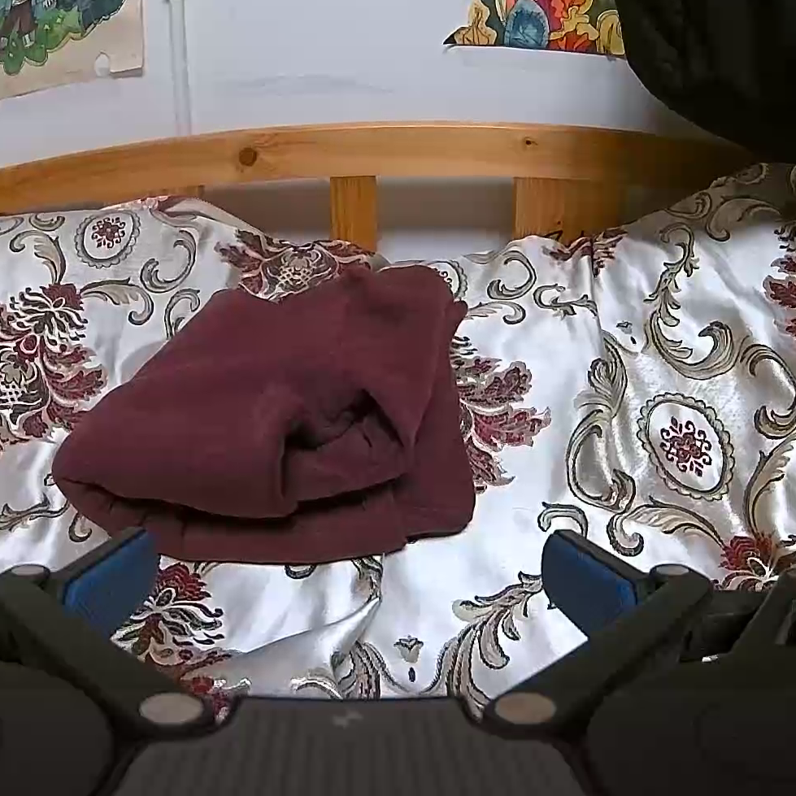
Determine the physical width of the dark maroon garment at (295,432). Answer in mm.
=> 217 millimeters
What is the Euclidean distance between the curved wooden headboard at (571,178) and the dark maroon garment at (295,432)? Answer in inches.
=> 16.7 inches
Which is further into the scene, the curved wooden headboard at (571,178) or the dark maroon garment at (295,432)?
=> The curved wooden headboard
